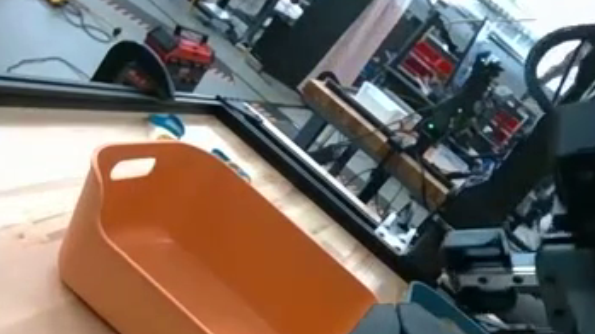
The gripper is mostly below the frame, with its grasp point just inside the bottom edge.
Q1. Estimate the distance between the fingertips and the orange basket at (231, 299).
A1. ~33.9 cm.

